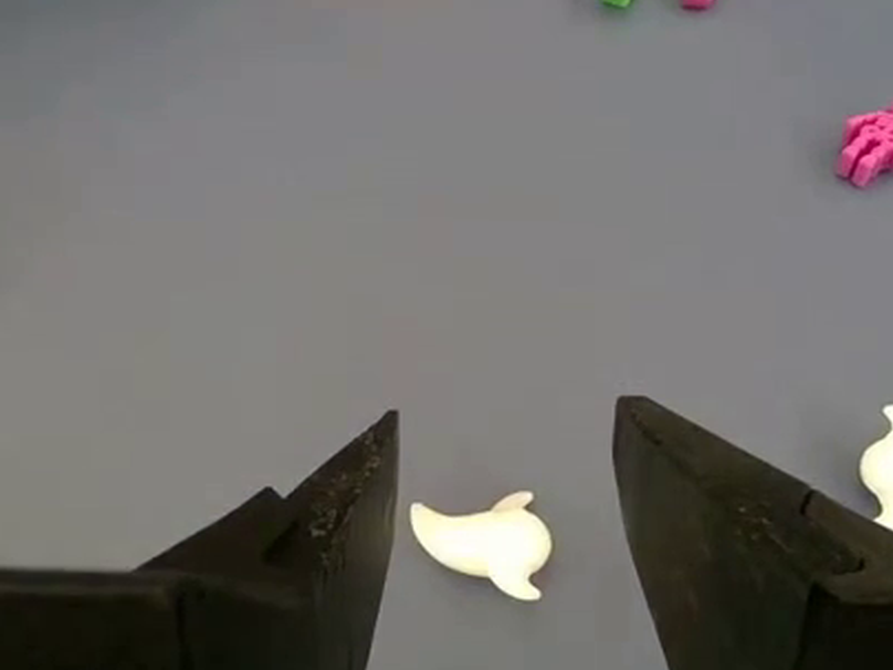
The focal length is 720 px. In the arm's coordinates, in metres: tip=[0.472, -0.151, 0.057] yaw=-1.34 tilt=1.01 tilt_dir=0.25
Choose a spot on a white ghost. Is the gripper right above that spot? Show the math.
White ghost: pixel (482, 545)
Spot straight below the gripper: (479, 545)
Error right in the image ≈ 0.000 m
Error up in the image ≈ 0.000 m
Image right, in the arm's axes = (cos(yaw), sin(yaw)) = (cos(-1.34), sin(-1.34)) = (0.229, -0.973)
Image up, in the arm's axes = (-sin(yaw), cos(yaw)) = (0.973, 0.229)
Move = error right × image right + error up × image up = 0.000 × (0.229, -0.973) + 0.000 × (0.973, 0.229) = (0.000, 0.000) m
New position = tip + move = (0.472, -0.151) + (0.000, 0.000) = (0.472, -0.151) m
Length of the move = √(0.000² + 0.000²) = 0.000 m
Lined up (within 0.02 m)? 0.000 < 0.02, so yes
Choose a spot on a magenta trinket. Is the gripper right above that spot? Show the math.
Magenta trinket: pixel (880, 138)
Spot straight below the gripper: (479, 545)
Error right in the image ≈ 0.119 m
Error up in the image ≈ 0.112 m
Image right, in the arm's axes = (cos(yaw), sin(yaw)) = (cos(-1.34), sin(-1.34)) = (0.229, -0.973)
Image up, in the arm's axes = (-sin(yaw), cos(yaw)) = (0.973, 0.229)
Move = error right × image right + error up × image up = 0.119 × (0.229, -0.973) + 0.112 × (0.973, 0.229) = (0.136, -0.090) m
New position = tip + move = (0.472, -0.151) + (0.136, -0.090) = (0.608, -0.241) m
Length of the move = √(0.136² + (-0.090)²) = 0.163 m
Lined up (within 0.02 m)? 0.163 ≥ 0.02, so no
